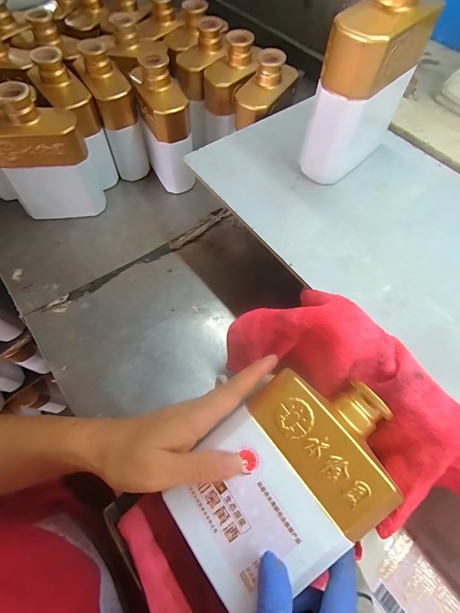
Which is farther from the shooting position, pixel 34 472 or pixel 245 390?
pixel 34 472

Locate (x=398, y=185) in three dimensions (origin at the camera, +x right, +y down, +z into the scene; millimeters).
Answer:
(188, -135, 346)

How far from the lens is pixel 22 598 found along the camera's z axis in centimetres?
18.6

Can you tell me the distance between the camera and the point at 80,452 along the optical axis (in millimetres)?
229

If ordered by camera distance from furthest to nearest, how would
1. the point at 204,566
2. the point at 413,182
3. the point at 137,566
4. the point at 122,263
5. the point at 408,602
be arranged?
the point at 122,263
the point at 413,182
the point at 408,602
the point at 137,566
the point at 204,566

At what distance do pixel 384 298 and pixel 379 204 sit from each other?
0.383 feet

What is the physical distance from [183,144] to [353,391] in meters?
0.391

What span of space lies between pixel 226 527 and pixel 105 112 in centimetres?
49.3

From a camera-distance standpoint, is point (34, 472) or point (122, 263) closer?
point (34, 472)

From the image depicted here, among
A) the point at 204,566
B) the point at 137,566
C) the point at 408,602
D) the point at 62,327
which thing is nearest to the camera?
the point at 204,566

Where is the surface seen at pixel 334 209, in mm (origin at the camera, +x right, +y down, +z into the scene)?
(111, -103, 328)

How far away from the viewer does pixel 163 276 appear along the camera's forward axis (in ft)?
1.421

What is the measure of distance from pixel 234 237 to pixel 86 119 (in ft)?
0.817

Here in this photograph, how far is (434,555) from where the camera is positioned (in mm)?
288

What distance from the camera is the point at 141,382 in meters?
0.355

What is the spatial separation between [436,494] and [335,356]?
0.648ft

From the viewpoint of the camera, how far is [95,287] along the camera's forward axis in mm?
422

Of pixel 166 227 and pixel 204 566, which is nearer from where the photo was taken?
pixel 204 566

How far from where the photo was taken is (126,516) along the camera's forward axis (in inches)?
10.06

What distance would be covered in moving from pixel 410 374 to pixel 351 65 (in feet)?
0.803

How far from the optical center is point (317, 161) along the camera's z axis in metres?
0.329

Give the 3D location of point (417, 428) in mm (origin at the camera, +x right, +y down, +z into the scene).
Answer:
(129, 84, 214)

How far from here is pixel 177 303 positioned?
40.9 centimetres
